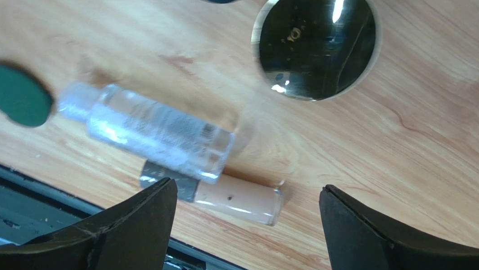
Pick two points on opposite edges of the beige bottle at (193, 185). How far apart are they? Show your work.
True span ≈ 11.5 cm
Opposite edges: (142, 171), (281, 210)
Apparent span = √((281 - 142)² + (210 - 171)²) = 144 px
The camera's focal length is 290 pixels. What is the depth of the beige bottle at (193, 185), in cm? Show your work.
Depth = focal length · true span / apparent span = 290 · 11.5 / 144 = 23.2 cm
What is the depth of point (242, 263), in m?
0.351
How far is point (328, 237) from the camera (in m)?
0.131
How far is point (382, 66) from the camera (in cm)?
17.8
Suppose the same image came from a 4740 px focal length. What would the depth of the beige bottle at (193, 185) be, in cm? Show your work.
Depth = focal length · true span / apparent span = 4740 · 11.5 / 144 = 378.5 cm
